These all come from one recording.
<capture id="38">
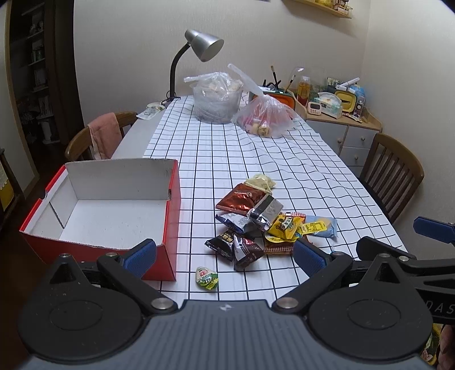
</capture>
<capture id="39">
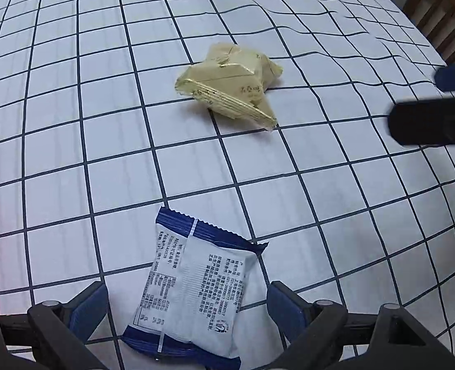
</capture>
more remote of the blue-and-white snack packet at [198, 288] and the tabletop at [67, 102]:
tabletop
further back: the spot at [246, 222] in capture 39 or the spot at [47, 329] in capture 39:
spot at [246, 222] in capture 39
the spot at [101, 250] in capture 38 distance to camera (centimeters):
24
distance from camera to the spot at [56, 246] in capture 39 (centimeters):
16
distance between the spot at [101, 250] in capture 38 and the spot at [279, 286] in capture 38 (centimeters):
28
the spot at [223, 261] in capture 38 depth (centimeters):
36
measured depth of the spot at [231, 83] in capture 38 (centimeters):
80
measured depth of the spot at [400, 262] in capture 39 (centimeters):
20
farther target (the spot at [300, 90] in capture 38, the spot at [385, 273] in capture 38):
spot at [300, 90] in capture 38
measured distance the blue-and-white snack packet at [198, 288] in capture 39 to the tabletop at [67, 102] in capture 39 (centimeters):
17
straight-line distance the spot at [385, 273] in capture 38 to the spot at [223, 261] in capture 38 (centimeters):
32
